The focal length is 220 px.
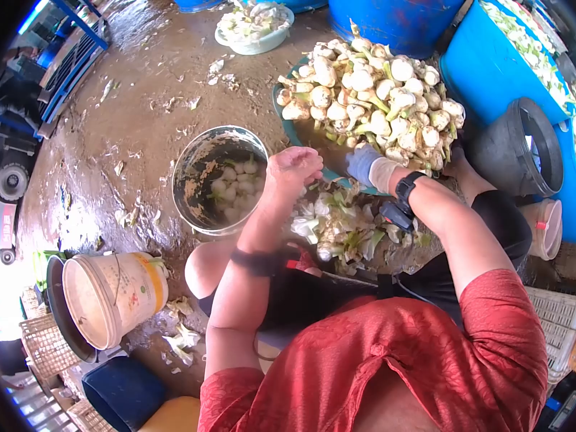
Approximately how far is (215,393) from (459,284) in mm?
322

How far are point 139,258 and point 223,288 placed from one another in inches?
21.20

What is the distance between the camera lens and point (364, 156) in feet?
1.495

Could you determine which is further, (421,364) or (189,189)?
(189,189)

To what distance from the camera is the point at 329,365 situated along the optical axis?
20.5 cm

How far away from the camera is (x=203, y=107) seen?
760mm

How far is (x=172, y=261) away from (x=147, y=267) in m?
0.105

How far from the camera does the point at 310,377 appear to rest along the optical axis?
19.5cm

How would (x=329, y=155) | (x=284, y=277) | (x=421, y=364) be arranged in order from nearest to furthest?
(x=421, y=364) < (x=284, y=277) < (x=329, y=155)

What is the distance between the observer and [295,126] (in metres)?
0.561

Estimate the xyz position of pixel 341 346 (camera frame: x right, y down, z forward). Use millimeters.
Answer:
(63, 157, 226)

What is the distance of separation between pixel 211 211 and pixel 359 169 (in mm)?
434

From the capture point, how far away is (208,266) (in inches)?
13.43

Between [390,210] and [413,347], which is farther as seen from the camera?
[390,210]

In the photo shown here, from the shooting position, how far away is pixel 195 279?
345mm

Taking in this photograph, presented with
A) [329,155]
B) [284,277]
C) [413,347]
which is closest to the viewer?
[413,347]

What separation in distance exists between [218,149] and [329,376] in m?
0.587

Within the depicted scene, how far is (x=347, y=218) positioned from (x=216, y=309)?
443 mm

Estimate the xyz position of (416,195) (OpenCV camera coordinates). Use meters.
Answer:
(0.206, -0.034, 0.311)

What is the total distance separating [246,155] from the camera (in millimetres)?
679

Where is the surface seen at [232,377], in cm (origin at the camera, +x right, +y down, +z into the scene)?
(-7.0, 19.4, 20.8)

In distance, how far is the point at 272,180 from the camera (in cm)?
29.9

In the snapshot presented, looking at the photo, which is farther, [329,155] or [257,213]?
[329,155]
